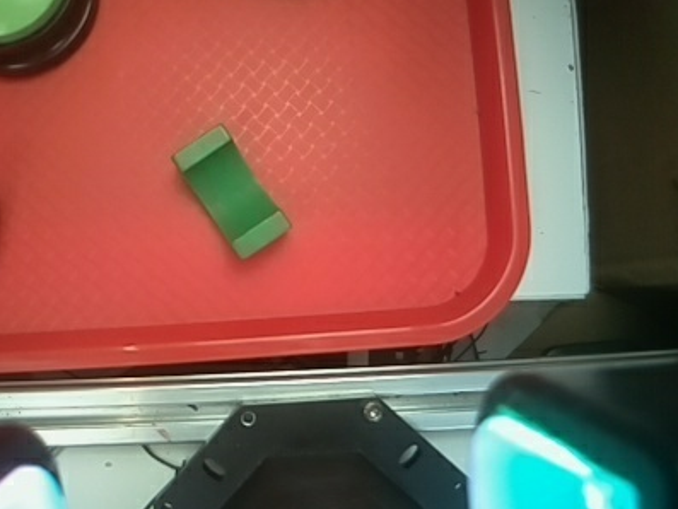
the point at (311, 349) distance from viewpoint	29.2 centimetres
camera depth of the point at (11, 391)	27.0 centimetres
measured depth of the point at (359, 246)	30.4 centimetres
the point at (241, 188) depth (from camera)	27.9 centimetres
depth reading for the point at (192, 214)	29.2 centimetres
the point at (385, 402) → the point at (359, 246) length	8.2 centimetres
